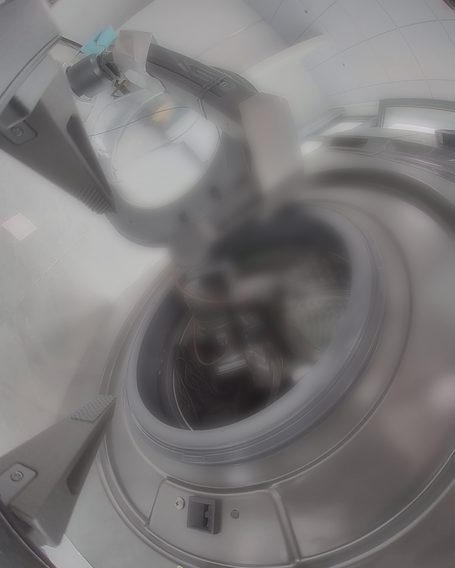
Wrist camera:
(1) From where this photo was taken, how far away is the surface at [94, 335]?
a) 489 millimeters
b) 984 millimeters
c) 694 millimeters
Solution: a
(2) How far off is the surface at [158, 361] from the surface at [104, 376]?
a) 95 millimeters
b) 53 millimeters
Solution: a
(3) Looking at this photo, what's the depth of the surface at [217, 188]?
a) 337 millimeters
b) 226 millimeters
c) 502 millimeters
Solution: a
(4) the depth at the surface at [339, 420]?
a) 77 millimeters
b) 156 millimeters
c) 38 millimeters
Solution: a
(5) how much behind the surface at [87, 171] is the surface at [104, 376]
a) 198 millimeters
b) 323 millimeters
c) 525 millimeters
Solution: a
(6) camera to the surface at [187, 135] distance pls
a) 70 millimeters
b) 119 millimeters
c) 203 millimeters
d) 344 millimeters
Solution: d
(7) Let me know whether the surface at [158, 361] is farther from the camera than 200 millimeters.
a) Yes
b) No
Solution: a
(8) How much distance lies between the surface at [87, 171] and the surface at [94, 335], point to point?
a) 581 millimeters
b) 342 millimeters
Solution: a
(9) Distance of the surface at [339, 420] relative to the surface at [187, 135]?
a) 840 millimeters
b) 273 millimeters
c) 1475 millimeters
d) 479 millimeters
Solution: d
